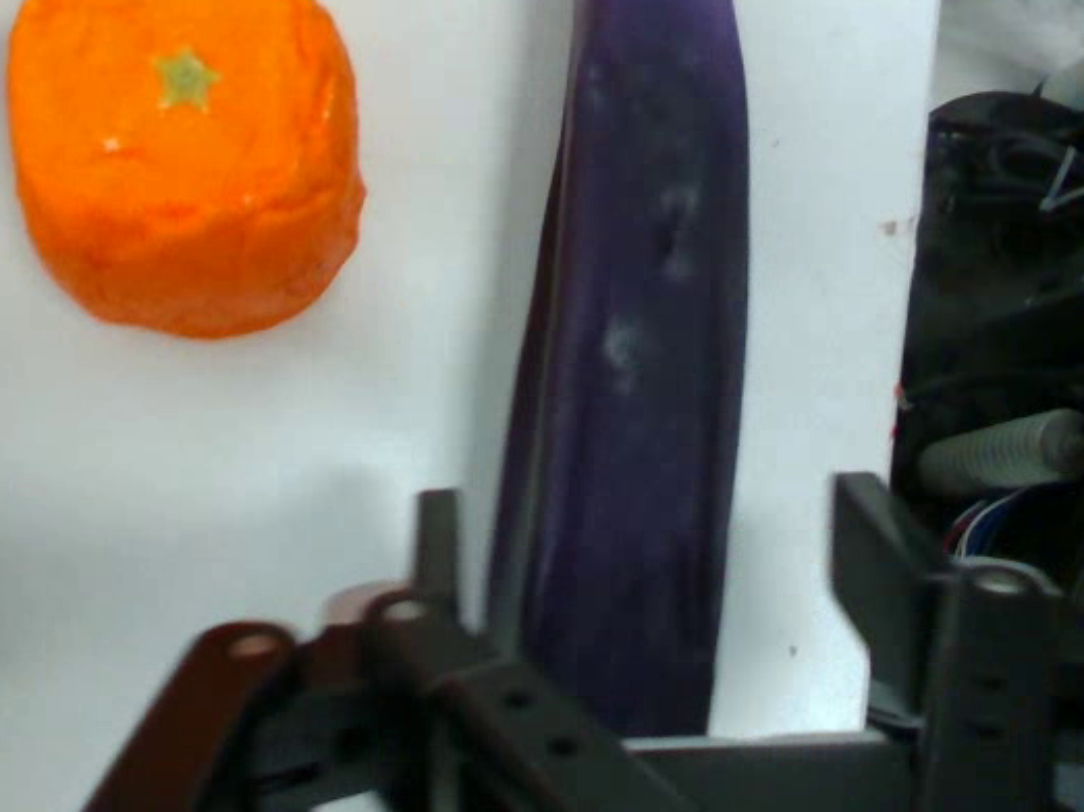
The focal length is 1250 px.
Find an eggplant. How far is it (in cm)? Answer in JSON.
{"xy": [644, 314], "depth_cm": 21.3}
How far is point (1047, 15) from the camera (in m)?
0.860
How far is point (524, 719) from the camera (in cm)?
11.3
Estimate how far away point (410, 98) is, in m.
0.238
